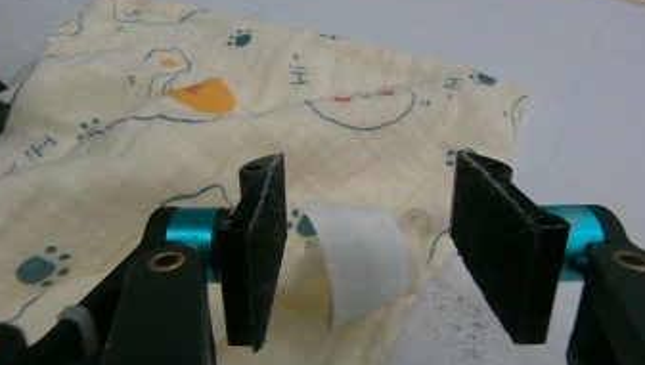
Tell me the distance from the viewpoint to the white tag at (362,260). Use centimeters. 12.5 cm
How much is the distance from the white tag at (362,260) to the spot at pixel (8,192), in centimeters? 15.2 cm
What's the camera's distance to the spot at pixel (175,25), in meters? 0.272 m
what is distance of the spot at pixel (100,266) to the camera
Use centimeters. 16.4 cm
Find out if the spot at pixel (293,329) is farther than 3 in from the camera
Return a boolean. True
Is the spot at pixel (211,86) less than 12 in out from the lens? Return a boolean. True
